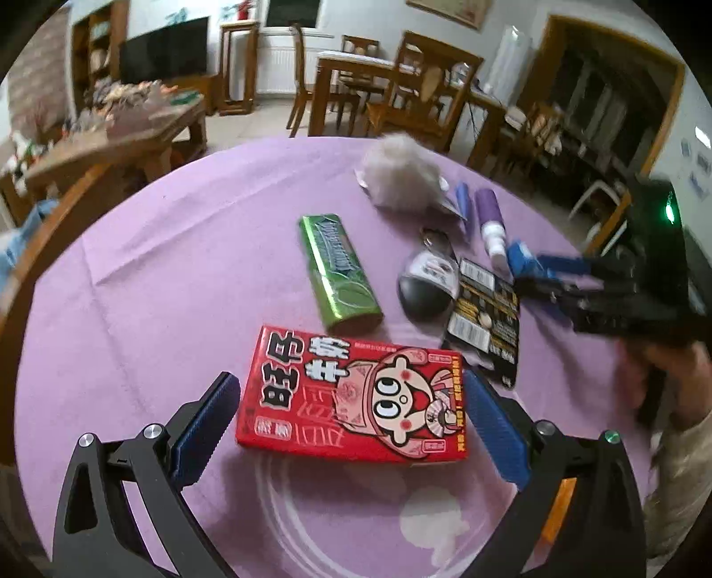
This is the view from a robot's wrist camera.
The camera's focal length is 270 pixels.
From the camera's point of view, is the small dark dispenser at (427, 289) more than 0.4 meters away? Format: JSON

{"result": false}

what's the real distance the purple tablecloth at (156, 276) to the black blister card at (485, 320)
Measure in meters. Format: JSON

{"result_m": 0.220}

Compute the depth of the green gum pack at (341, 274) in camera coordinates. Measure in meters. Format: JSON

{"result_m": 0.160}

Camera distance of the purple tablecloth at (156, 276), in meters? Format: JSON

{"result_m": 0.147}

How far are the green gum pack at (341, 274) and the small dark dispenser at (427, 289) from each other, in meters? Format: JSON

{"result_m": 0.056}

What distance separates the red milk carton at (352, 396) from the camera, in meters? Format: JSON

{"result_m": 0.107}

